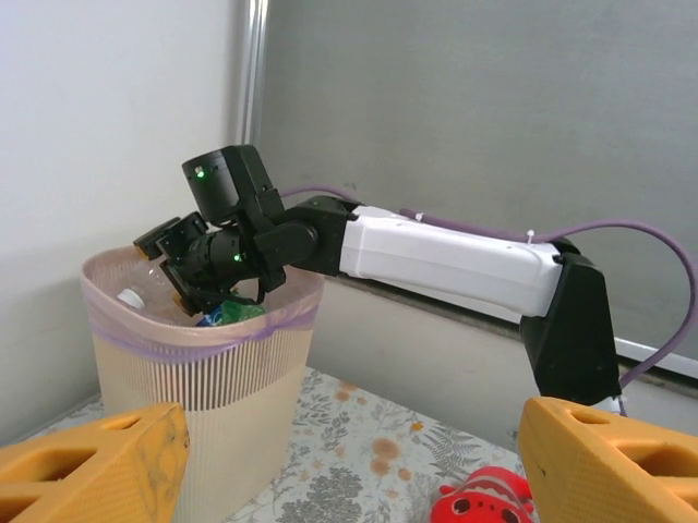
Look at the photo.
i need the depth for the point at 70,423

From the viewpoint of this photo, the point at 70,423 is 65 centimeters away.

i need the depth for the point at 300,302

From the viewpoint of this photo, the point at 300,302 is 48 centimeters away.

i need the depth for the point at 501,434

From the viewpoint of this photo, the point at 501,434 is 89 centimeters away.

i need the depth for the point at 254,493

From the viewpoint of this photo, the point at 254,493 is 58 centimeters away.

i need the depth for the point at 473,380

From the viewpoint of this photo, the point at 473,380 is 89 centimeters away.

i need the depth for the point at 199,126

From the viewpoint of this photo, the point at 199,126 is 82 centimeters away.

